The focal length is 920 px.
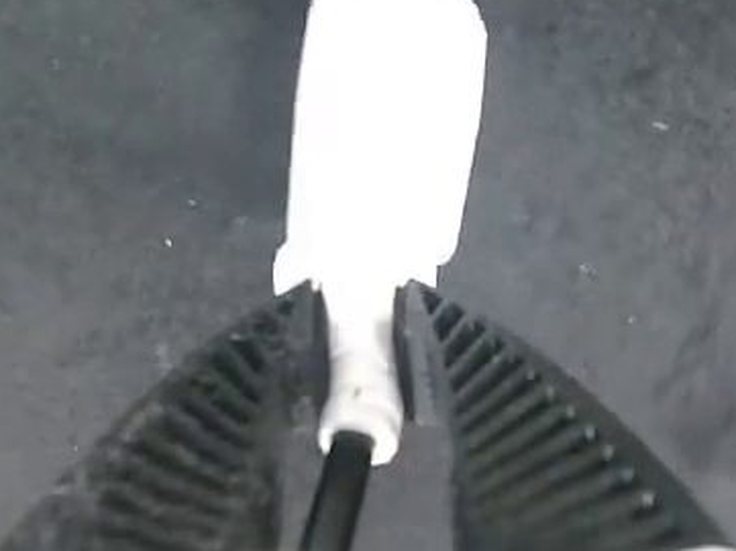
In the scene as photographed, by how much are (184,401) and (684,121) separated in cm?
11.9

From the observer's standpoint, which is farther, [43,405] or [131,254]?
[43,405]

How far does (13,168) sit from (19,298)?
0.100 ft

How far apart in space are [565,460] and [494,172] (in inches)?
3.83

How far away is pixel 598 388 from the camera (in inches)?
8.55

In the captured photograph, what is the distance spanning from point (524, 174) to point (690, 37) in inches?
1.61

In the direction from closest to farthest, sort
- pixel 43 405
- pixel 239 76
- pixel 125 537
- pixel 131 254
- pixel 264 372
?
pixel 125 537 → pixel 264 372 → pixel 239 76 → pixel 131 254 → pixel 43 405

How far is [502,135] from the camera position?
17.9 cm

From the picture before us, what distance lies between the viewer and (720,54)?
16.9 centimetres

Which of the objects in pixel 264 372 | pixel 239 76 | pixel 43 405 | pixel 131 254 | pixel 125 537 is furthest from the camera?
pixel 43 405

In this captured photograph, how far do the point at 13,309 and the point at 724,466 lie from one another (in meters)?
0.171

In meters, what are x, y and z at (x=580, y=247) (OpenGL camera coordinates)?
(0.045, 0.006, -0.194)

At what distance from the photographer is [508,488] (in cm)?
9.2

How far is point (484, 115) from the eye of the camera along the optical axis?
17.6 cm

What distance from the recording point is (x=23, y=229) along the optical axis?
0.188 metres

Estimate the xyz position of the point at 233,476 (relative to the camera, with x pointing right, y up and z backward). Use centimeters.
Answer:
(-1.3, -2.0, -9.4)

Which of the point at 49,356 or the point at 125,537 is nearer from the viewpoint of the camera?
the point at 125,537

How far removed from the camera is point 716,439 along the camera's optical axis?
8.98 inches

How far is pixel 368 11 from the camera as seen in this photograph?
13.5 centimetres

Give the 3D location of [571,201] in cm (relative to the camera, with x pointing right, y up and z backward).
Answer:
(4.2, 1.5, -18.8)

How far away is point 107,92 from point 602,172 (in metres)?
0.097

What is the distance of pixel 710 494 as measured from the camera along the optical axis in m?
0.240

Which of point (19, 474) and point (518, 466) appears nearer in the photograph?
point (518, 466)
